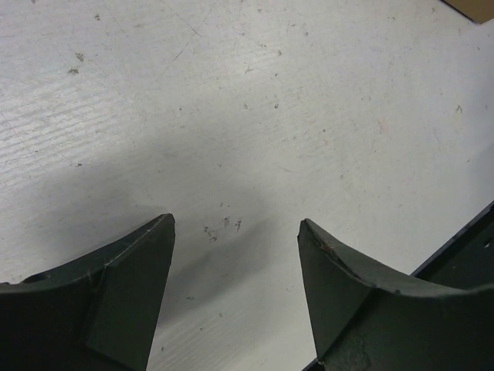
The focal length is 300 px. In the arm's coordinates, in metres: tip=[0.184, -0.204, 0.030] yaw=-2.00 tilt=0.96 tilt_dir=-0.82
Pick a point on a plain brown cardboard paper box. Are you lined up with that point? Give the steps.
Plain brown cardboard paper box: pixel (477, 11)
Spot straight below the gripper: (221, 219)
Gap right in the picture ~ 0.225 m
Gap up in the picture ~ 0.164 m
Picture right, in the arm's axes = (cos(yaw), sin(yaw)) = (cos(-2.00), sin(-2.00)) = (-0.416, -0.909)
Picture up, in the arm's axes = (-sin(yaw), cos(yaw)) = (0.909, -0.416)
Move = gap right * picture right + gap up * picture up = 0.225 * (-0.416, -0.909) + 0.164 * (0.909, -0.416) = (0.055, -0.273) m
New position = tip + move = (0.184, -0.204) + (0.055, -0.273) = (0.239, -0.477) m
Length of the move = sqrt(0.055**2 + (-0.273)**2) = 0.278 m
Lined up (within 0.02 m)? 0.278 >= 0.02, so no
